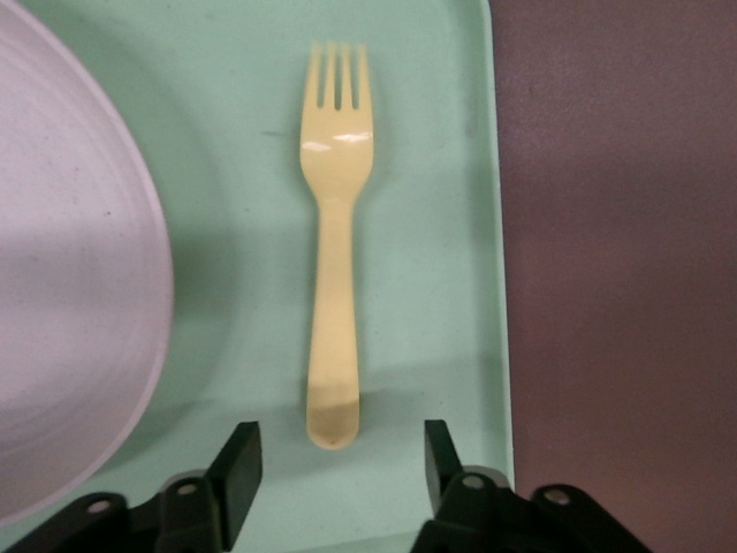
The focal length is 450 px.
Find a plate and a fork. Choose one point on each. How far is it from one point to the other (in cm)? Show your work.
Plate: at (85, 258), depth: about 16.2 cm
Fork: at (336, 141), depth: about 15.6 cm
Difference in the image plane: about 10.1 cm
Depth difference = 16.2 - 15.6 = 0.6 cm
Straight-line distance = sqrt(difference in the image plane^2 + depth difference^2) = sqrt(10.1^2 + 0.6^2) = 10.1 cm
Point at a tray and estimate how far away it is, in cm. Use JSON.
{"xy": [203, 77], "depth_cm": 15.8}
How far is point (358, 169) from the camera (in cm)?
15.9
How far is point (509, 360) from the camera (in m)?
0.186
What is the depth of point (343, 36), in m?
0.158
